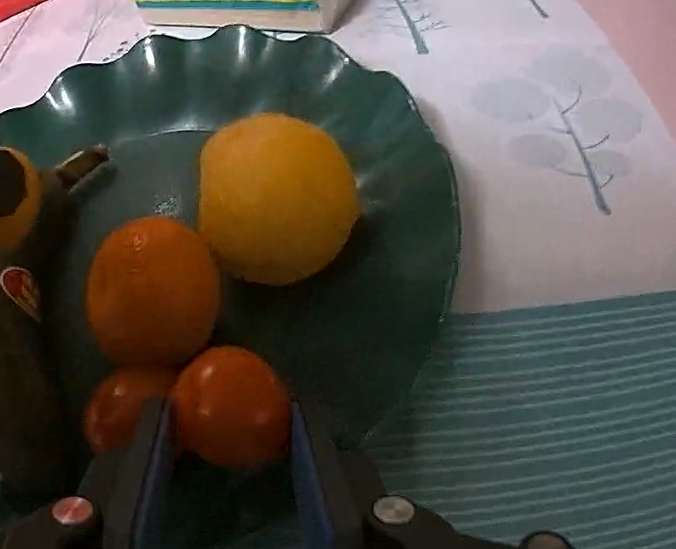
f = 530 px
Give the range difference of the spot at x=273, y=103 relative to the spot at x=78, y=329.
=> 0.046 m
Need to know the nearer one: the spot at x=118, y=457 or the spot at x=574, y=515.
=> the spot at x=118, y=457
depth of the spot at x=288, y=257
=> 0.149 m
At what distance from the camera does the spot at x=36, y=358 appear?
=> 0.147 m
